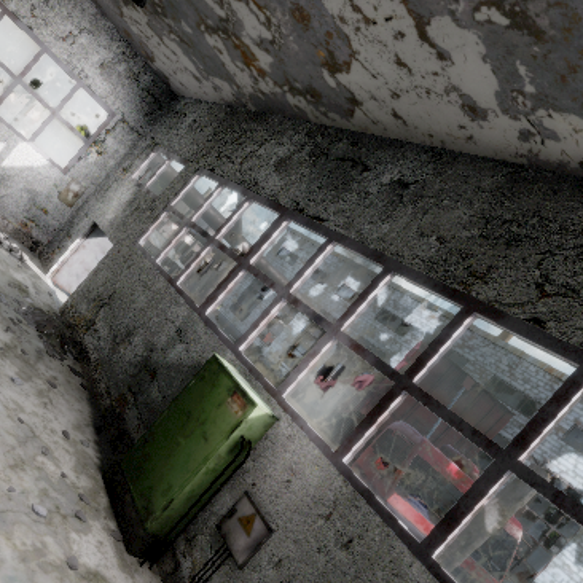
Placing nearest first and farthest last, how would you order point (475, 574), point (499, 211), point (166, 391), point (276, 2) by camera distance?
point (499, 211)
point (276, 2)
point (166, 391)
point (475, 574)

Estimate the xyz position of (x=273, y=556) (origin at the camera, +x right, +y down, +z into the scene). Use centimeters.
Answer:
(-25, 293, 574)

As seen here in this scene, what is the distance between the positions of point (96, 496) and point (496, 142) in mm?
6971

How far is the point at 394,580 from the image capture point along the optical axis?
198 inches

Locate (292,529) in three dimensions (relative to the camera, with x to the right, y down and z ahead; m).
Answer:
(-0.04, 2.64, 5.80)

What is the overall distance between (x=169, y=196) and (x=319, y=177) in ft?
15.2

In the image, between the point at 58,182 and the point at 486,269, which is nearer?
the point at 486,269

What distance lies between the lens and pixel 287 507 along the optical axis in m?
5.98

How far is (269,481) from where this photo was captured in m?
6.29

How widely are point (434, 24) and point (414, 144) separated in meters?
2.59

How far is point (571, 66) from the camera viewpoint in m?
5.07

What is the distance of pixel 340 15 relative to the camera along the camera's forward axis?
664 centimetres

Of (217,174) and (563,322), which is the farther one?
(217,174)

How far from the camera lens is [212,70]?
1168cm

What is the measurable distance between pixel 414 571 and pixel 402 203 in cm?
471

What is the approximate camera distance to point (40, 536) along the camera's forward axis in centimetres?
517

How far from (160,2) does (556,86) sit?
27.2ft

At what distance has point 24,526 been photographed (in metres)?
5.08

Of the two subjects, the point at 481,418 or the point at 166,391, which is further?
the point at 481,418

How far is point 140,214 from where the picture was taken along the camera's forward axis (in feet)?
41.3

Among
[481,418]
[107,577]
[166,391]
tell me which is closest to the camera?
[107,577]

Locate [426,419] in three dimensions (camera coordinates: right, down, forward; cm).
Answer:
(352, 348, 1482)

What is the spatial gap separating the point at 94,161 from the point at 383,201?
11.0 meters
